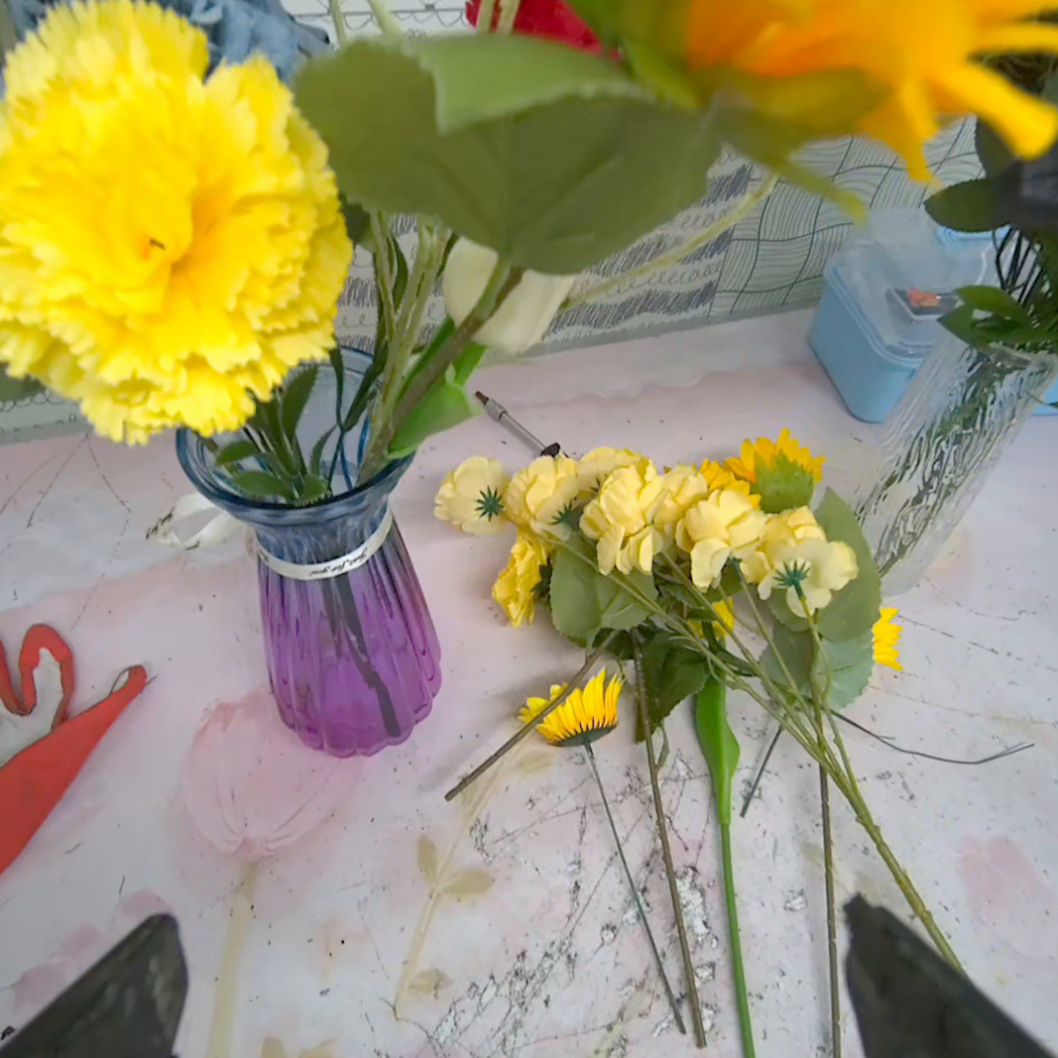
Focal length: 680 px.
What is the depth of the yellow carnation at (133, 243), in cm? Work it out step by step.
True span ≈ 7.6 cm
Endpoints: (19, 377), (277, 76)
Span in the image = √((277 - 19)² + (377 - 76)²) = 396 px
Depth = focal length · true span / span in the image = 680 · 7.6 / 396 = 13.1 cm
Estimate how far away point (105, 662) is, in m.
0.458
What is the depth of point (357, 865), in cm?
39.2
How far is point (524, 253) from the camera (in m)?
0.143
